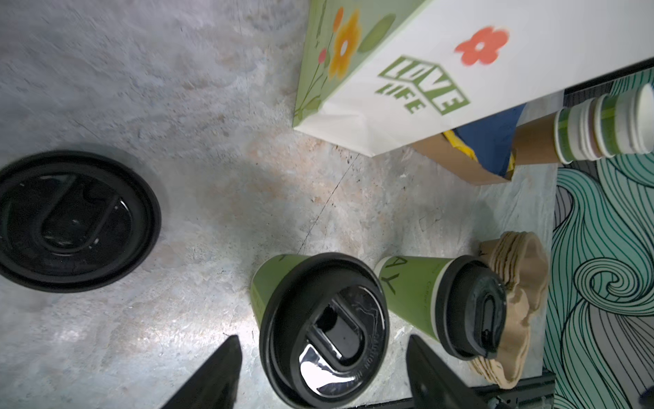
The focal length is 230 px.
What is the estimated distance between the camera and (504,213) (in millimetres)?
472

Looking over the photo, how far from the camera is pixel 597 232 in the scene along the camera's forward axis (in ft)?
1.899

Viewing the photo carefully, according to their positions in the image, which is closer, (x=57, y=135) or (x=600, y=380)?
(x=57, y=135)

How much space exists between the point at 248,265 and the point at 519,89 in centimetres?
24.6

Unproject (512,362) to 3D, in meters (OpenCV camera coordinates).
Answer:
(0.257, 0.205, 0.320)

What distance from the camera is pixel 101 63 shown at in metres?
0.178

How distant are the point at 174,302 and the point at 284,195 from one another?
5.16 inches

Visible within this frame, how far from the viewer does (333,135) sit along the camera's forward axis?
25.7 centimetres

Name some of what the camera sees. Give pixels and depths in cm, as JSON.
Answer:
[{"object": "lid", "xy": [320, 339], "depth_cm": 12.3}]

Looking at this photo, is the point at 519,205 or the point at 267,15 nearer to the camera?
the point at 267,15

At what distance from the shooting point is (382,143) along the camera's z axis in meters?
0.263

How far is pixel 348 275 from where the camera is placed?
0.137 meters

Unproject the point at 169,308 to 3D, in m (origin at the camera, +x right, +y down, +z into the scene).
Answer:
(-0.132, 0.081, 0.191)

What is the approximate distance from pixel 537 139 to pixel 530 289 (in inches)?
9.13

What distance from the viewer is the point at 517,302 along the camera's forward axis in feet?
1.080

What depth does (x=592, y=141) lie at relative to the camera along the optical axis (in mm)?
344

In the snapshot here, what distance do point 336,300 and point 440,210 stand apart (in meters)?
0.302

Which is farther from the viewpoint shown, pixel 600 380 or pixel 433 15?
pixel 600 380
